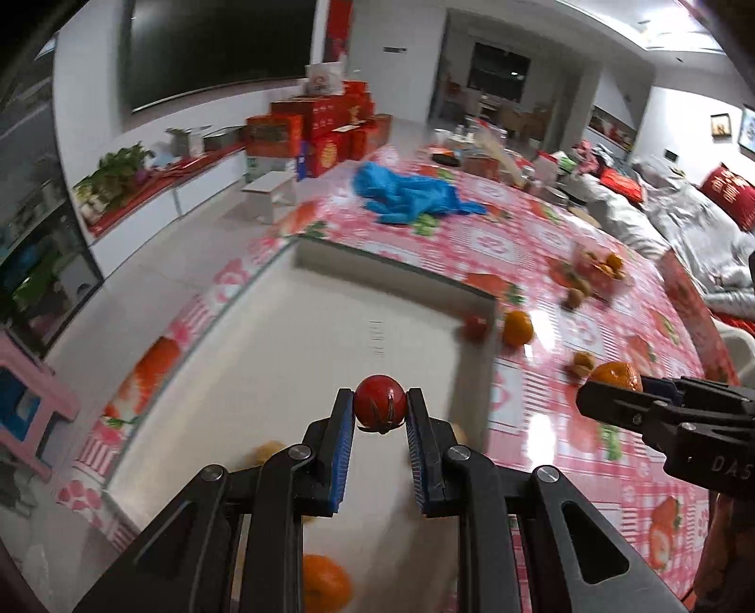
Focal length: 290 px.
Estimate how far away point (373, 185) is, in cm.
42.2
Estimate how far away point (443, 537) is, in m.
0.145
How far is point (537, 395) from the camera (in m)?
0.230
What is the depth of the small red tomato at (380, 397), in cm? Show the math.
Real size ≈ 2.4 cm
Edge pixels: (380, 374), (380, 433)
Apparent size = 433 - 374 = 59 px
Distance from the camera = focal length · real size / apparent size = 290 · 2.4 / 59 = 11.8 cm
